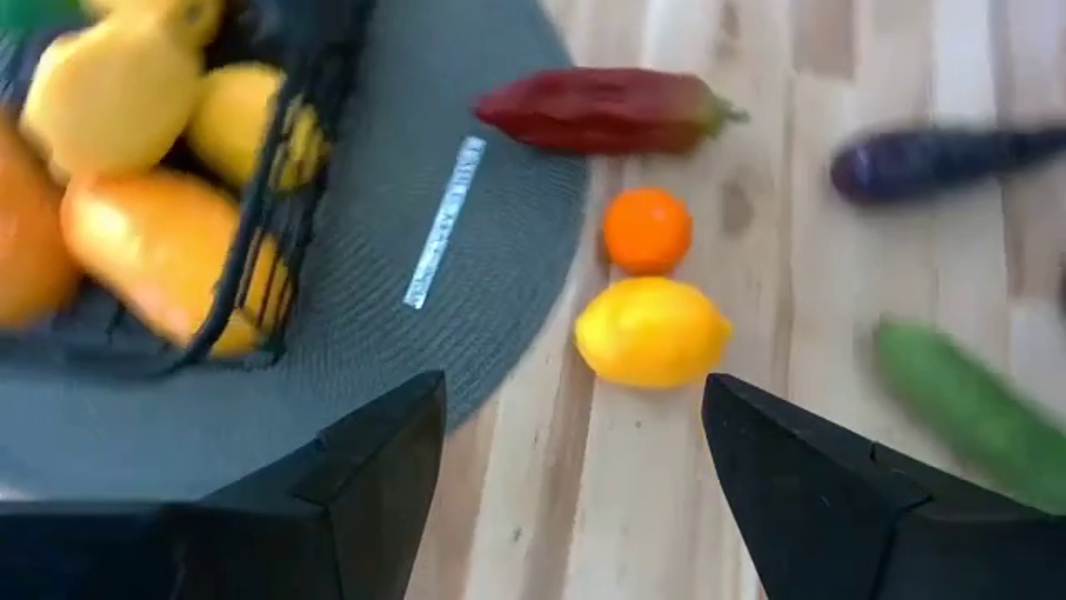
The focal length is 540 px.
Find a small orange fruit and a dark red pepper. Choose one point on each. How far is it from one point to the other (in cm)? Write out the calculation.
Small orange fruit: pixel (647, 229), depth ≈ 25.7 cm
Dark red pepper: pixel (603, 109), depth ≈ 26.4 cm
Difference in the image plane ≈ 6.3 cm
Depth difference = 26.4 - 25.7 = 0.7 cm
Straight-line distance = √(difference in the image plane² + depth difference²) = √(6.3² + 0.7²) = 6.3 cm
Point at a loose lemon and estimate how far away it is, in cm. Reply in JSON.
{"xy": [652, 332], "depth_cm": 22.7}
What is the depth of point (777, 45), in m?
0.319
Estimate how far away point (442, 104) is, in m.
0.291
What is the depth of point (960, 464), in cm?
26.3
